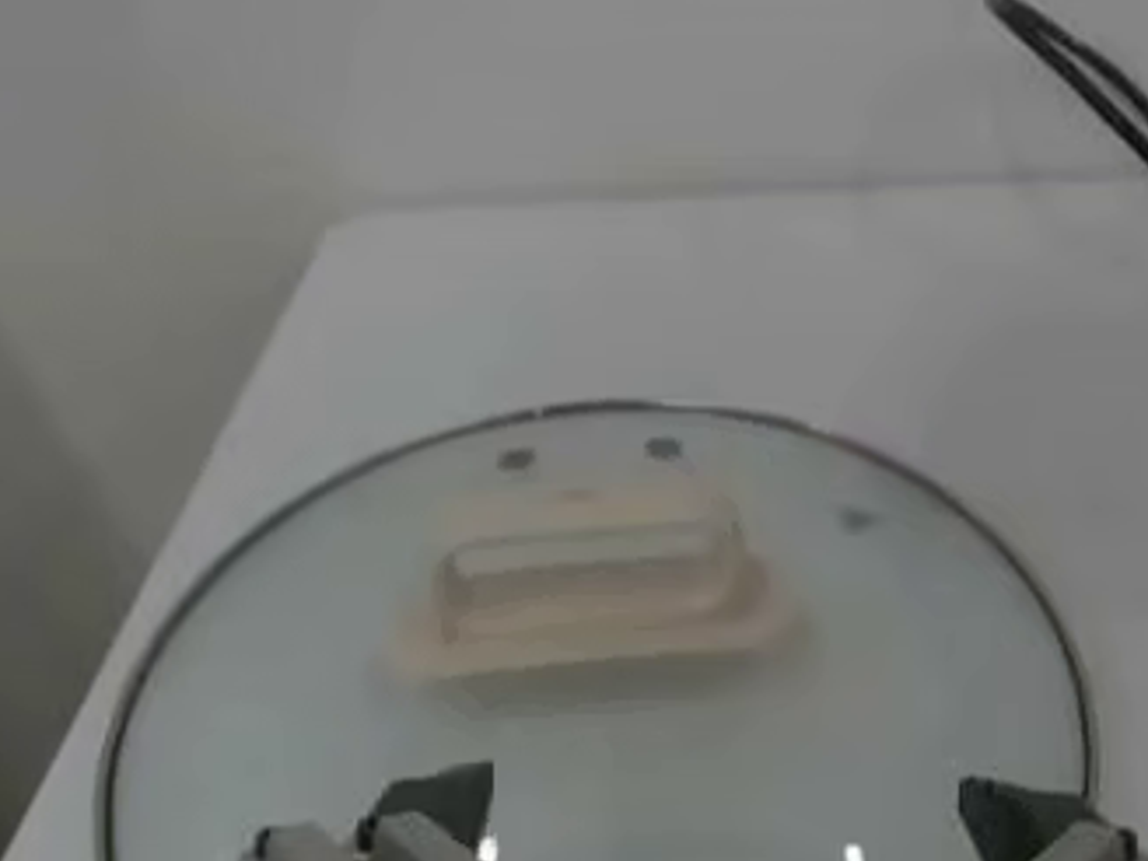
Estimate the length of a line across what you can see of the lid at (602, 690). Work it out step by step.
Real span ≈ 28.6 cm
Edges: (98, 823), (1029, 578)
Span in pixels = sqrt((1029 - 98)^2 + (823 - 578)^2) = 963 px
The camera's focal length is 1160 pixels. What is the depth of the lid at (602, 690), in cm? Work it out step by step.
Depth = focal length * real span / span in pixels = 1160 * 28.6 / 963 = 34.5 cm
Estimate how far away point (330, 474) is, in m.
0.43
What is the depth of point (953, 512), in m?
0.40
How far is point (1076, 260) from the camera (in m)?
0.54
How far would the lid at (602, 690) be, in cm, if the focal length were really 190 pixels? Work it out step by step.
Depth = focal length * real span / span in pixels = 190 * 28.6 / 963 = 5.6 cm
